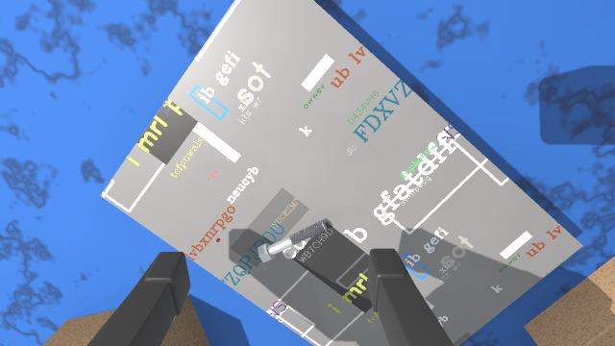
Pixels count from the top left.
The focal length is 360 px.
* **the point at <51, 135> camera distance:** 18.9 centimetres
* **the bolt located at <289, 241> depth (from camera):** 16.6 centimetres
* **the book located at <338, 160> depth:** 15.9 centimetres
